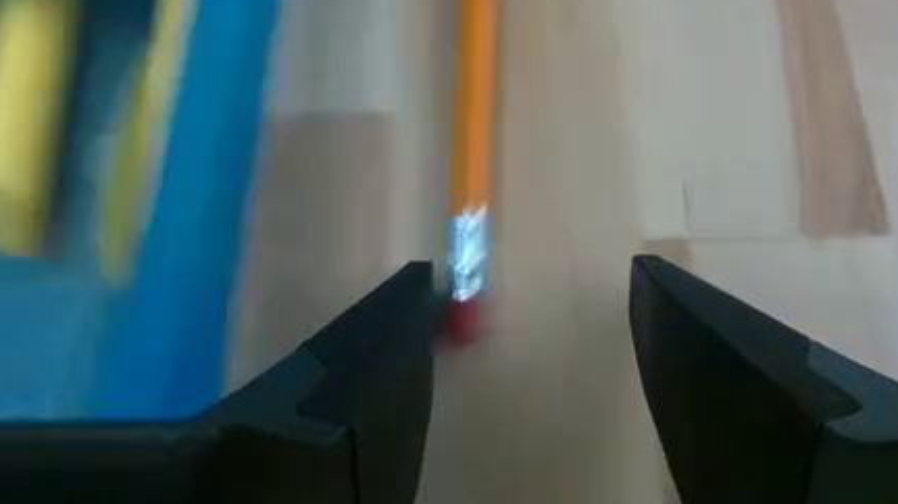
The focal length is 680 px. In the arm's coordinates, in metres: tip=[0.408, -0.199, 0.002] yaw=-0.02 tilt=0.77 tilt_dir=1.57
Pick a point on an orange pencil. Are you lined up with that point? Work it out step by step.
Orange pencil: pixel (474, 113)
Going straight down, the gripper lands at: (529, 297)
Gap right in the image ≈ -0.010 m
Gap up in the image ≈ 0.035 m
Image right, in the arm's axes = (cos(yaw), sin(yaw)) = (cos(-0.02), sin(-0.02)) = (1.000, -0.020)
Image up, in the arm's axes = (-sin(yaw), cos(yaw)) = (0.020, 1.000)
Move = gap right × image right + gap up × image up = -0.010 × (1.000, -0.020) + 0.035 × (0.020, 1.000) = (-0.009, 0.035) m
Target = tip + move = (0.408, -0.199) + (-0.009, 0.035) = (0.399, -0.164) m
Length of the move = √((-0.009)² + 0.035²) = 0.036 m
Lined up (within 0.02 m)? 0.036 ≥ 0.02, so no
